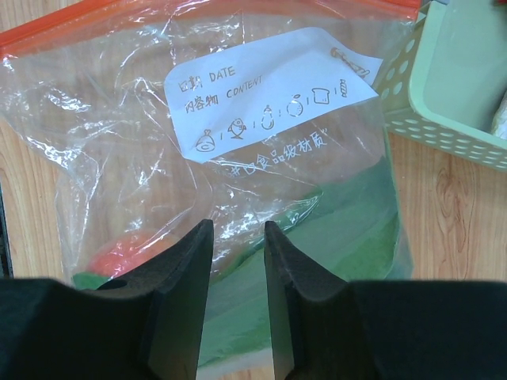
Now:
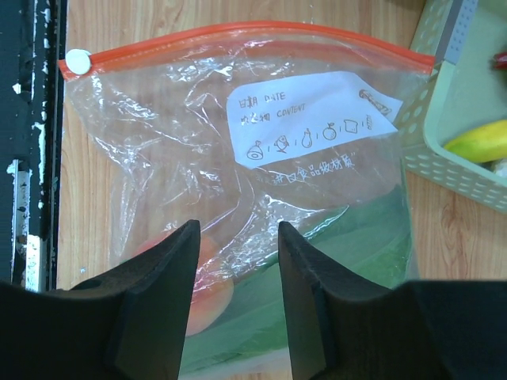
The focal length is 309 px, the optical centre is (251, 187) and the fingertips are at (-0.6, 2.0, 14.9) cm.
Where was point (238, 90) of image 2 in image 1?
[175, 71]
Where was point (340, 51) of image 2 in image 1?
[299, 3]
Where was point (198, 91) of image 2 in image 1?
[133, 72]
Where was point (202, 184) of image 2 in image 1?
[154, 181]
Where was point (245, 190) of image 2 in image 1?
[201, 185]
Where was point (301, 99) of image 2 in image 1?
[256, 71]
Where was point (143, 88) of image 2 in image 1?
[67, 73]
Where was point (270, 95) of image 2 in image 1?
[216, 72]
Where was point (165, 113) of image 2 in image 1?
[99, 103]
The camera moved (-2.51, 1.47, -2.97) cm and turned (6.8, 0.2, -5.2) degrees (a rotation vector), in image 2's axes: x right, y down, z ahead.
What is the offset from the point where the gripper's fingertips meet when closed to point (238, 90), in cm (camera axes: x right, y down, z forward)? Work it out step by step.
Match in image 1: (175, 71)
Lens distortion: small
Without the rotation = (175, 71) rotated by (-6.8, -0.2, 5.2) degrees = (186, 105)
Parallax in x = 186 - 238 = -52 px
Pixels from centre = 186 - 251 = -65 px
Depth = (focal length * move right - pixels from centre * move ahead) / parallax = (309 * (-2.51) - (-65) * (-2.97)) / (-52) = (-775.59 - 193.05) / (-52) = -968.64 / (-52) = 18.6 cm
Right of the camera = (x - centre x) * depth / focal length = (238 - 251) * 18.6 / 309 = -0.8 cm
Down from the camera = (y - centre y) * depth / focal length = (90 - 187) * 18.6 / 309 = -5.8 cm
Offset = (right, down, depth) - fingertips = (-0.8, -5.8, 18.6) - (-0.6, 2.0, 14.9) = (-0.2, -7.8, 3.7) cm
Would closing now pinch that exact spot? no
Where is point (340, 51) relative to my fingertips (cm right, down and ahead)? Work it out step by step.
Match in image 1: (299, 3)
Lens distortion: small
Without the rotation = (299, 3) rotated by (-6.8, -0.2, 5.2) degrees = (309, 54)
Parallax in x = 309 - 340 = -31 px
Pixels from centre = 309 - 251 = 58 px
Depth = (focal length * move right - pixels from centre * move ahead) / parallax = (309 * (-2.51) - 58 * (-2.97)) / (-31) = (-775.59 - (-172.26)) / (-31) = -603.33 / (-31) = 19.5 cm
Right of the camera = (x - centre x) * depth / focal length = (340 - 251) * 19.5 / 309 = 5.6 cm
Down from the camera = (y - centre y) * depth / focal length = (51 - 187) * 19.5 / 309 = -8.6 cm
Offset = (right, down, depth) - fingertips = (5.6, -8.6, 19.5) - (-0.6, 2.0, 14.9) = (6.2, -10.6, 4.6) cm
Would closing now pinch that exact spot? no
